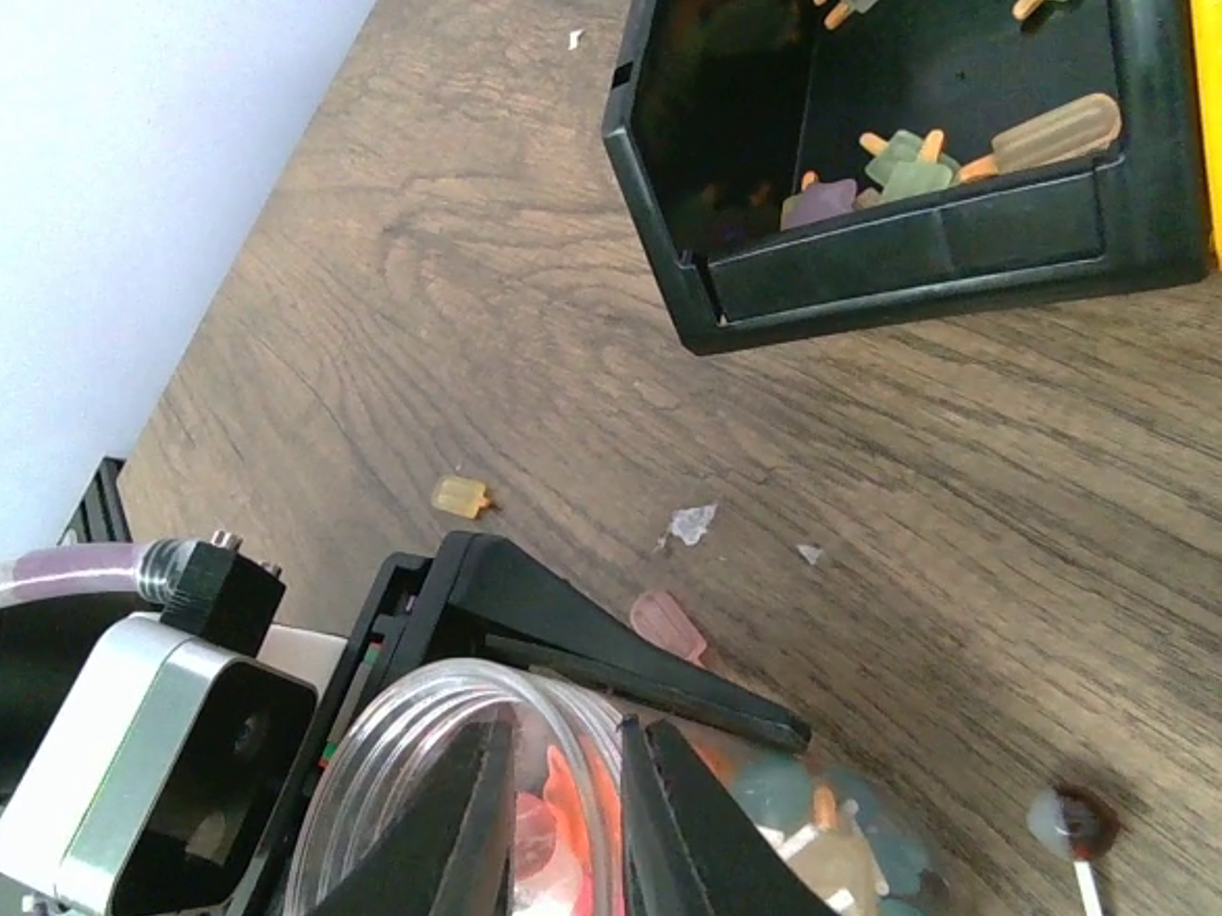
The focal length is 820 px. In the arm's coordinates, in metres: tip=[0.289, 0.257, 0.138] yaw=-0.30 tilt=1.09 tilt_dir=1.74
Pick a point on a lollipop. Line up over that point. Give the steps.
Lollipop: at (1071, 819)
Going straight down, the gripper lands at: (842, 813)
Error right in the image: about 0.029 m
Error up in the image: about 0.000 m
Image right, in the arm's axes = (cos(yaw), sin(yaw)) = (cos(-0.30), sin(-0.30)) = (0.955, -0.296)
Image up, in the arm's axes = (-sin(yaw), cos(yaw)) = (0.296, 0.955)
Move = error right * image right + error up * image up = 0.029 * (0.955, -0.296) + 0.000 * (0.296, 0.955) = (0.028, -0.009) m
New position = tip + move = (0.289, 0.257) + (0.028, -0.009) = (0.317, 0.248) m
Distance to move = sqrt(0.028^2 + (-0.009)^2) = 0.029 m
Already lined up (within 0.02 m)? 0.029 >= 0.02, so no
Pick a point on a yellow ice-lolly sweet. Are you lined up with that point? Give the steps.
Yellow ice-lolly sweet: at (461, 496)
Going straight down, the gripper lands at: (842, 813)
Error right in the image: about -0.158 m
Error up in the image: about 0.130 m
Image right, in the arm's axes = (cos(yaw), sin(yaw)) = (cos(-0.30), sin(-0.30)) = (0.955, -0.296)
Image up, in the arm's axes = (-sin(yaw), cos(yaw)) = (0.296, 0.955)
Move = error right * image right + error up * image up = -0.158 * (0.955, -0.296) + 0.130 * (0.296, 0.955) = (-0.112, 0.171) m
New position = tip + move = (0.289, 0.257) + (-0.112, 0.171) = (0.177, 0.428) m
Distance to move = sqrt((-0.112)^2 + 0.171^2) = 0.204 m
Lined up (within 0.02 m)? 0.204 >= 0.02, so no
